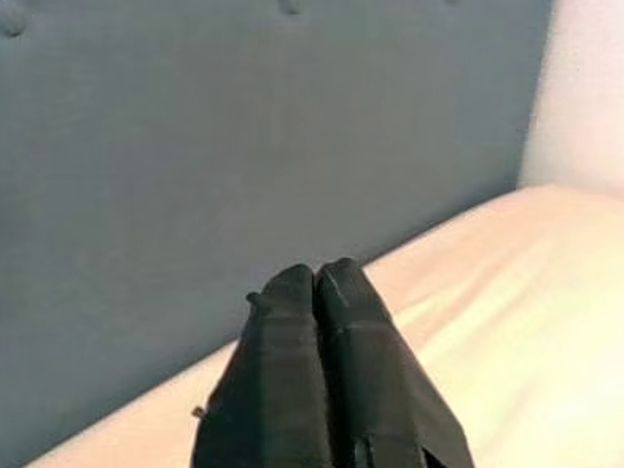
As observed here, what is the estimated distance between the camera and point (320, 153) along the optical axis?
53.4cm

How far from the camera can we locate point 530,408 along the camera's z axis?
48.8 centimetres

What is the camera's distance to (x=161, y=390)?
48.9 centimetres

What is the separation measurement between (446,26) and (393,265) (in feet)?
0.748

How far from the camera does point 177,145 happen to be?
429 millimetres

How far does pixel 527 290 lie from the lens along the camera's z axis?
64.3cm

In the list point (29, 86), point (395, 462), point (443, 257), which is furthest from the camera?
point (443, 257)

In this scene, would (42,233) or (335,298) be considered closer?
(335,298)

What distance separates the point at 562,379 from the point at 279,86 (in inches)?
11.96

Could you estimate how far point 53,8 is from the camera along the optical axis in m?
0.341

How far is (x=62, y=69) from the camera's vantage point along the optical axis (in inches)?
14.03

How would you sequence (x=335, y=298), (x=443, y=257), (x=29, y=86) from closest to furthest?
(x=335, y=298) → (x=29, y=86) → (x=443, y=257)

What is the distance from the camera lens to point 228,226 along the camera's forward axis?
48.4cm

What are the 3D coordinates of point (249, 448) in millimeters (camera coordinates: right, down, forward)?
(-6, 21, 66)

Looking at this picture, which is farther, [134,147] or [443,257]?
[443,257]

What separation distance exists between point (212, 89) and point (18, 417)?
9.71 inches

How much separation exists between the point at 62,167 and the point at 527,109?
1.939 ft

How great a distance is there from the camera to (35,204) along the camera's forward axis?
37.1cm

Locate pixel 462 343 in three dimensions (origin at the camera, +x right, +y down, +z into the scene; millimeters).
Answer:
(123, 89, 561)

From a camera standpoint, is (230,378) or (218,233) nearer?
(230,378)

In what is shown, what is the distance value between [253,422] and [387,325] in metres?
0.025

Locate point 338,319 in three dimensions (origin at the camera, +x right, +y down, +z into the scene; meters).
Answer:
(0.003, 0.011, 0.084)

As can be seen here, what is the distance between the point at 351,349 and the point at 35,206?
13.22 inches
